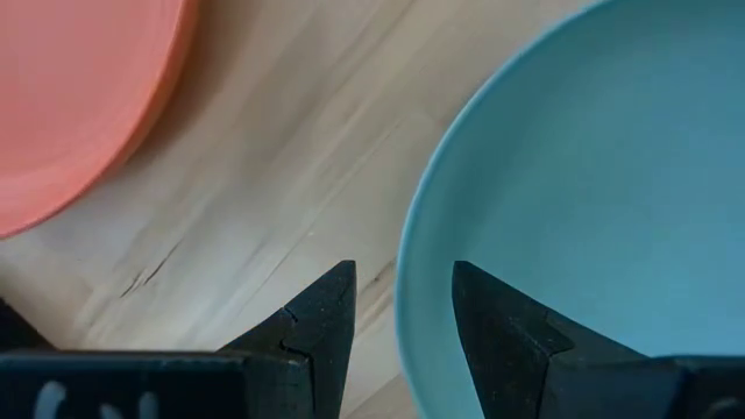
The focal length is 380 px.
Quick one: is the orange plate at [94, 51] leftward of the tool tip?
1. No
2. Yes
2

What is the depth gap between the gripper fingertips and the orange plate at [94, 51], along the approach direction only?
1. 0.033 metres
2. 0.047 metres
2

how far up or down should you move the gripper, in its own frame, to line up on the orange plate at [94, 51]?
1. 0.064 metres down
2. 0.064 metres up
2

